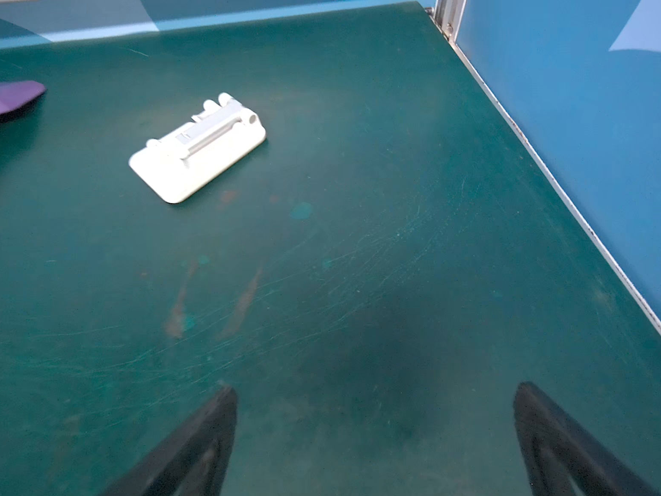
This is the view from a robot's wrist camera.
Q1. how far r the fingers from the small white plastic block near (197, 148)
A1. Around 24.8 cm to the small white plastic block near (197, 148).

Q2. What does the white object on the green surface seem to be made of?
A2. It seems to be made of smooth, hard plastic.

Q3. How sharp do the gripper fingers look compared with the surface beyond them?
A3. The fingers look blurrier than the surface beyond them.

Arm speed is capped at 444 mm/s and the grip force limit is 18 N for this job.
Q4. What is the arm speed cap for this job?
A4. 444 mm/s

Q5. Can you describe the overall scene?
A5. A worn, scratched dark green surface is bordered by blue panels along the back and right side. A white item with a flat base and a raised bar rests on it, and part of a purple object shows at the left edge. Two dark gripper fingers reach in from the bottom.

